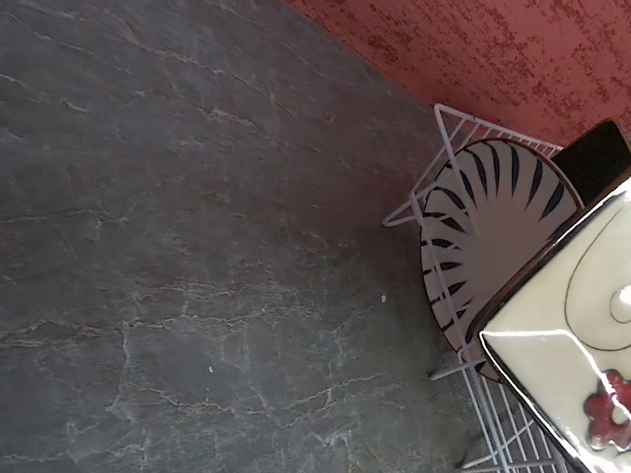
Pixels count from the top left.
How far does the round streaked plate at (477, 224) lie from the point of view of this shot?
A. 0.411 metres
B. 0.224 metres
A

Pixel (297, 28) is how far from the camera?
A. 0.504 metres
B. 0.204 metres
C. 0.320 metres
A

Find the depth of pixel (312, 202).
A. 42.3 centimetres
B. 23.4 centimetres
A

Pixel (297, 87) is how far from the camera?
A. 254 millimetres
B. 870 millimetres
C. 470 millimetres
C

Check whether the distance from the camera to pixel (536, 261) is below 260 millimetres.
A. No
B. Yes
B

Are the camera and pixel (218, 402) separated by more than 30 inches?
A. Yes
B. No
B

